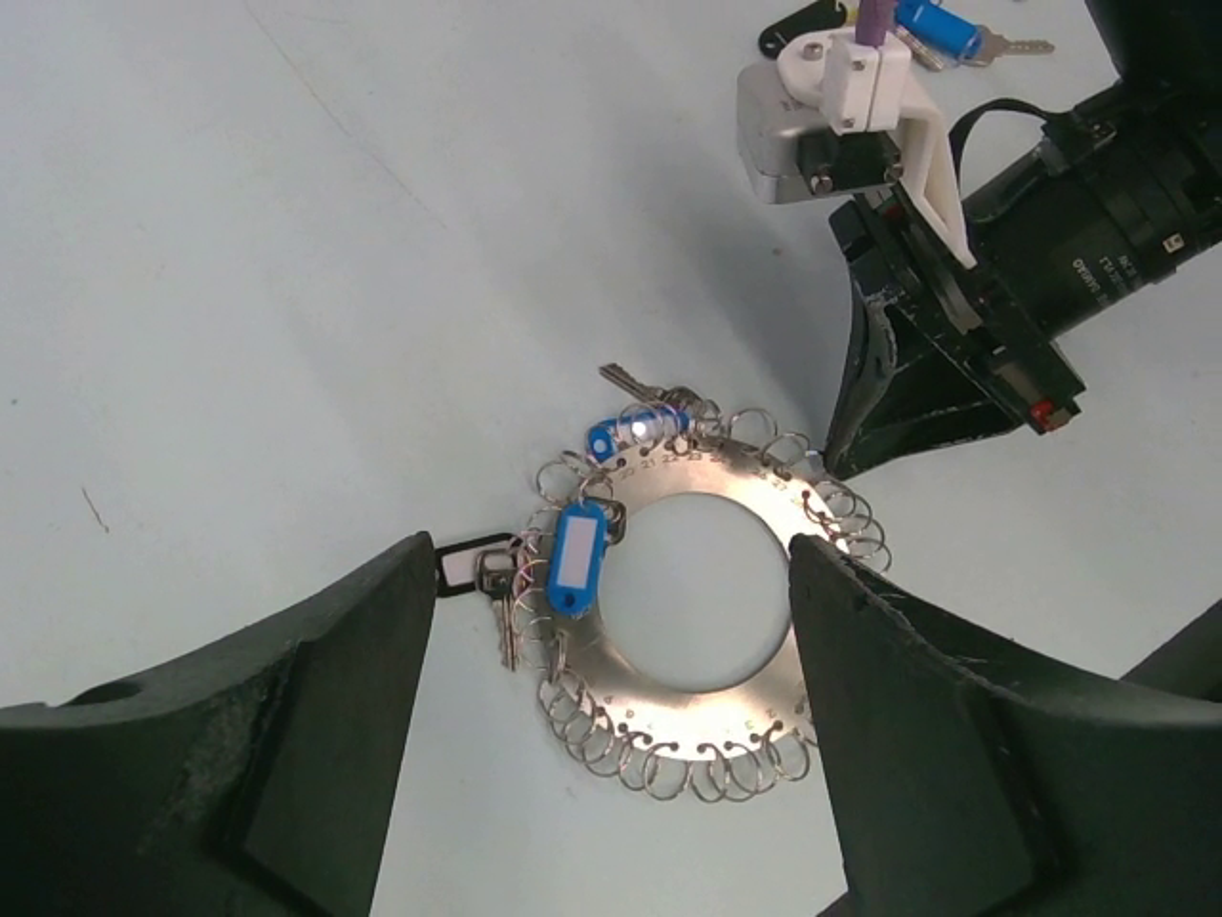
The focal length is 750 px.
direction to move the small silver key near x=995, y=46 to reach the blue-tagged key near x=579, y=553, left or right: left
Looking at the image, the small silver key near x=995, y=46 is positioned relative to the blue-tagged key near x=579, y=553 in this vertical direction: up.
